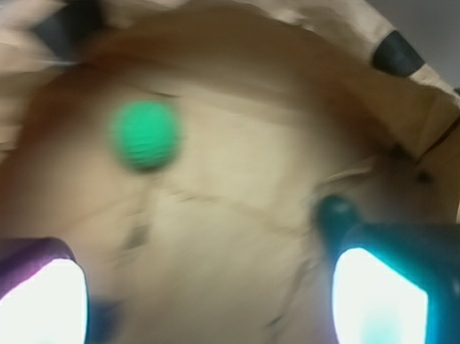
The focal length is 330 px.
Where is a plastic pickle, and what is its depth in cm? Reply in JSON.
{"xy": [336, 213], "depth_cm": 20.0}
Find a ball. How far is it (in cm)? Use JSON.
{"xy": [146, 134], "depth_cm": 19.1}
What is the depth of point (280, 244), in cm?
20.9
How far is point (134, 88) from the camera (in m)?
0.229
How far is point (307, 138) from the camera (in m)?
0.221
